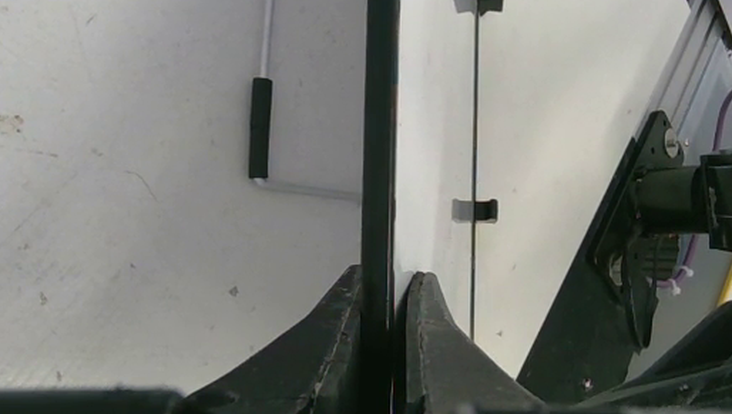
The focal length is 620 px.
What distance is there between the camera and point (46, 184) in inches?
10.54

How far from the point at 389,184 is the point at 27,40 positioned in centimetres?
22.0

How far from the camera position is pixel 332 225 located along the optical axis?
14.00 inches

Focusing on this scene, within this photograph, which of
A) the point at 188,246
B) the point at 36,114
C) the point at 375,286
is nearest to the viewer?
the point at 375,286

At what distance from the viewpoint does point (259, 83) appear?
0.330 metres

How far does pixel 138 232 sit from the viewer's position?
29.1 cm

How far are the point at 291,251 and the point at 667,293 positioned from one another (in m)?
0.437

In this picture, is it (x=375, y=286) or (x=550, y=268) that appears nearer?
(x=375, y=286)

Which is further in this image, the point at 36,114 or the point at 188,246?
the point at 188,246

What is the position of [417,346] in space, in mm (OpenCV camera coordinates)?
(8, 22, 97)

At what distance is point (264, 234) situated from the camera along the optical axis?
0.329 m

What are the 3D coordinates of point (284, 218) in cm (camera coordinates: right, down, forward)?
(-4.3, 0.6, 33.7)

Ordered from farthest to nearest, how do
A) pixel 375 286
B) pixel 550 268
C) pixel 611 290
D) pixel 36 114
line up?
pixel 611 290, pixel 550 268, pixel 36 114, pixel 375 286

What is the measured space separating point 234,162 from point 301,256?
0.207 feet

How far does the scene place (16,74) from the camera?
0.263 meters

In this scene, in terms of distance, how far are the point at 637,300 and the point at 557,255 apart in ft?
0.413

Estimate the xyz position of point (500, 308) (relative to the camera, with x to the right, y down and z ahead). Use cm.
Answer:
(9.9, 7.4, 44.3)

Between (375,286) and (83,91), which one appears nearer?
(375,286)

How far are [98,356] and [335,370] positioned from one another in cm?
22.4

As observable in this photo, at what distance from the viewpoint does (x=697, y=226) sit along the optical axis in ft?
1.672

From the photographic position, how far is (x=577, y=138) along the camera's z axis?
0.513 meters

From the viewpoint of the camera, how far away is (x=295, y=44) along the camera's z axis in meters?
0.345

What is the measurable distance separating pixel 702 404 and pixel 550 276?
36.3 cm
